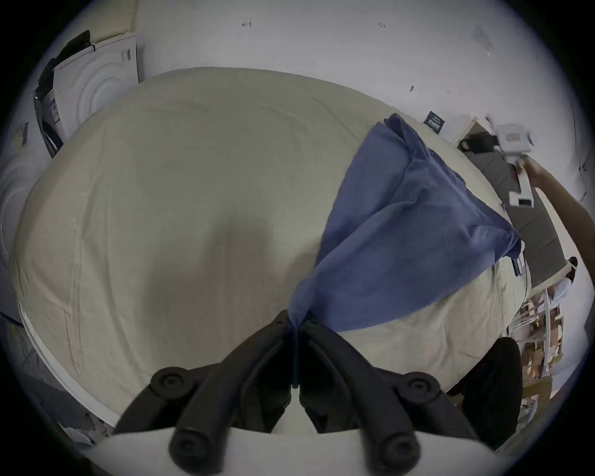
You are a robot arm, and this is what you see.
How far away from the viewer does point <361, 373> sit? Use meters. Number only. 0.05
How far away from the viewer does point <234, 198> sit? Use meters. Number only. 0.16
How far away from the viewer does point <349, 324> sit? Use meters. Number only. 0.15
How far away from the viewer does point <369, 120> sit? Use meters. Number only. 0.38
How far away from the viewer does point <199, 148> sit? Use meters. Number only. 0.18
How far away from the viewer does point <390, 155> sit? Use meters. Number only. 0.26
